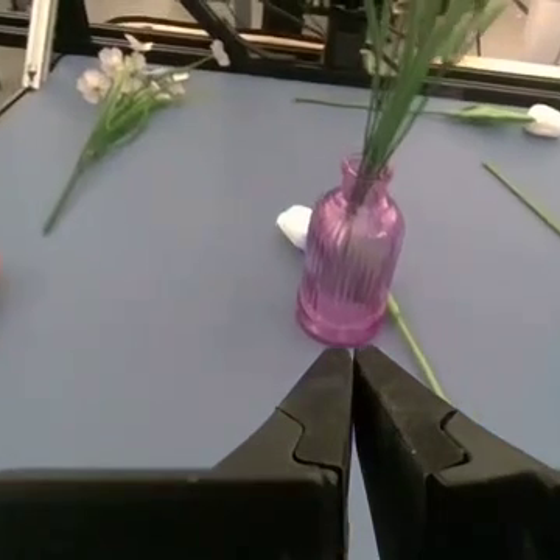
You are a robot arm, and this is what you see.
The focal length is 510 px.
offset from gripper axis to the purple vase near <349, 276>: right: 0.6 inches and down: 2.1 inches
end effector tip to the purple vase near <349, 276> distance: 8.2 inches
